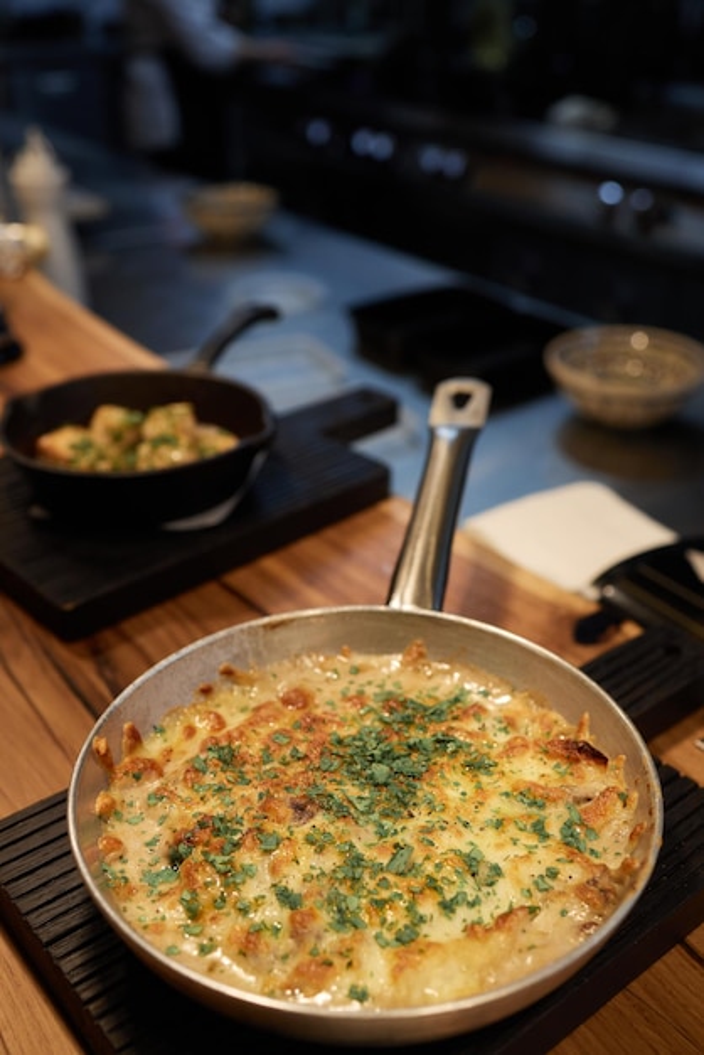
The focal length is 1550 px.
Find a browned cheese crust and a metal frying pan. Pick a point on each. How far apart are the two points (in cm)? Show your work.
Browned cheese crust: at (368, 830), depth ~ 69.3 cm
Metal frying pan: at (381, 637), depth ~ 77.3 cm
Gap across the image ~ 8.0 cm
Depth gap = 77.3 - 69.3 = 8.0 cm
Total distance = sqrt(gap across the image**2 + depth gap**2) = sqrt(8.0**2 + 8.0**2) = 11.3 cm
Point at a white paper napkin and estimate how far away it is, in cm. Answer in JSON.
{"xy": [570, 533], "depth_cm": 99.2}
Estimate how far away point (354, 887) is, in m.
0.669
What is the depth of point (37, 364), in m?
1.196
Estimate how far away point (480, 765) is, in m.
0.720
